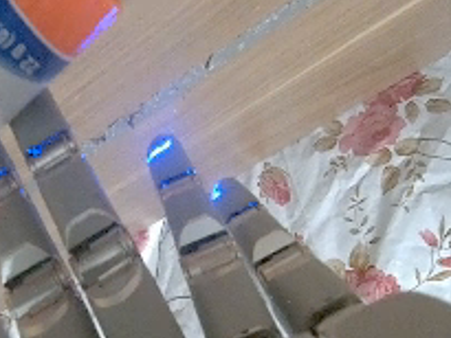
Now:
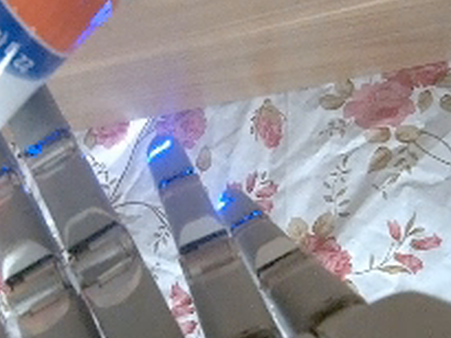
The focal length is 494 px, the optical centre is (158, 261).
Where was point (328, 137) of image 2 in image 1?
[334, 175]
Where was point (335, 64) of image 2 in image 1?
[317, 113]
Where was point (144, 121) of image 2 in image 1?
[160, 223]
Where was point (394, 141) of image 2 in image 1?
[397, 157]
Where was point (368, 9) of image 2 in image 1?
[328, 61]
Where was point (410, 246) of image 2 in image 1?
[450, 248]
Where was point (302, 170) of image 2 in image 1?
[320, 213]
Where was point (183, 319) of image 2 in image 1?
out of view
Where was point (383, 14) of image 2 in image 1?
[343, 59]
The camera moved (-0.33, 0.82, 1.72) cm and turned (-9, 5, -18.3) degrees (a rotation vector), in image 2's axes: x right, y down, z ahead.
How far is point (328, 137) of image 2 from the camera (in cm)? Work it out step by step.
Same point in image 1: (334, 175)
Lens distortion: small, but non-square pixels can throw off triangulation
Depth by eye ~ 48.9 cm
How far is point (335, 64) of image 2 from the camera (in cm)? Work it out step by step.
Same point in image 1: (317, 113)
Lens distortion: small, but non-square pixels can throw off triangulation
Depth by eye ~ 44.5 cm
